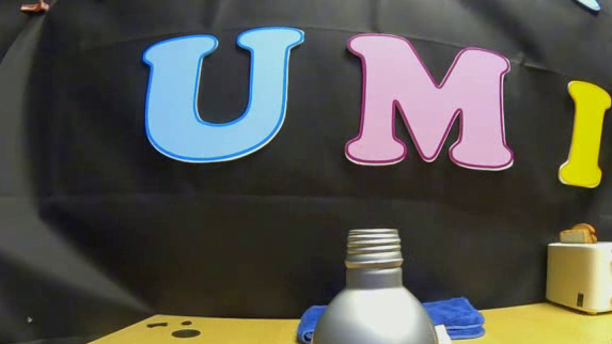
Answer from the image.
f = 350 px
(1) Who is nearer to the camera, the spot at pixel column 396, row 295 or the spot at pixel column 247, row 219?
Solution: The spot at pixel column 396, row 295.
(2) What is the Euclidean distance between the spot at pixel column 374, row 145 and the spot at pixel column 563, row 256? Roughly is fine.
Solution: 40 centimeters.
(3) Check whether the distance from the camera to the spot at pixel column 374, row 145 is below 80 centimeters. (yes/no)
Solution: Yes.
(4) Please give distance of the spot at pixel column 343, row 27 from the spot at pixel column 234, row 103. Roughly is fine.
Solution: 21 centimeters.
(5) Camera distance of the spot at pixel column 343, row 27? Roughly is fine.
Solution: 50 centimeters.
